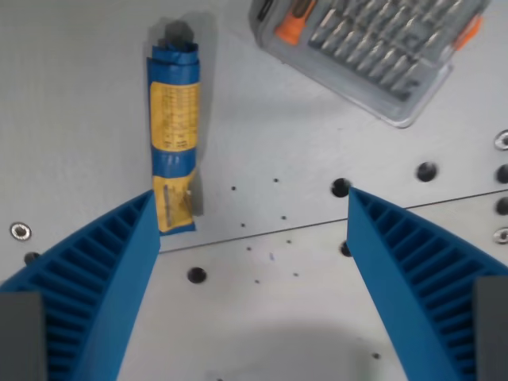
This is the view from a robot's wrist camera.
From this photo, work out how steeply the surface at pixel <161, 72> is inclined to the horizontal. about 31°
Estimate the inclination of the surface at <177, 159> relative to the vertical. about 79°
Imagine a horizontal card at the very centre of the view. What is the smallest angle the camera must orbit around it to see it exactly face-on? about 26°
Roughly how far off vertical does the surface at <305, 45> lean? about 80°
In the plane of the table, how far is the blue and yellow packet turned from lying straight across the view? about 87°
